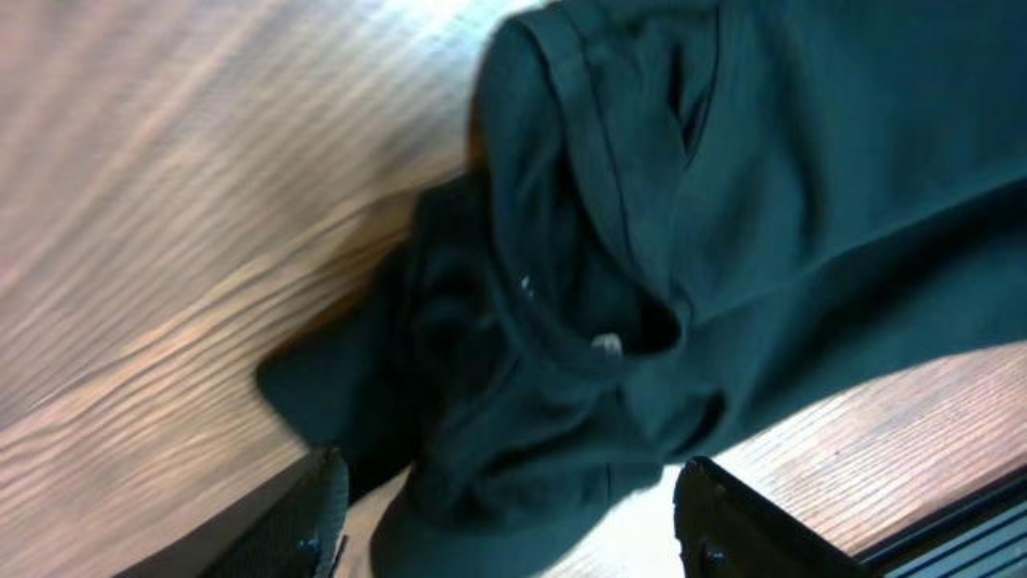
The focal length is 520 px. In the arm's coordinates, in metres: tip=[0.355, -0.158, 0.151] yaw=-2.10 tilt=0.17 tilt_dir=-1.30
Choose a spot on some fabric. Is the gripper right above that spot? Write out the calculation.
Fabric: pixel (743, 207)
Where the gripper would land: (480, 294)
Error right in the image ≈ 0.096 m
Error up in the image ≈ 0.030 m
Image right, in the arm's axes = (cos(yaw), sin(yaw)) = (cos(-2.10), sin(-2.10)) = (-0.505, -0.863)
Image up, in the arm's axes = (-sin(yaw), cos(yaw)) = (0.863, -0.505)
Move = error right × image right + error up × image up = 0.096 × (-0.505, -0.863) + 0.030 × (0.863, -0.505) = (-0.023, -0.098) m
Target = tip + move = (0.355, -0.158) + (-0.023, -0.098) = (0.332, -0.256) m
Distance to move = √((-0.023)² + (-0.098)²) = 0.101 m
Lined up (within 0.02 m)? 0.101 ≥ 0.02, so no
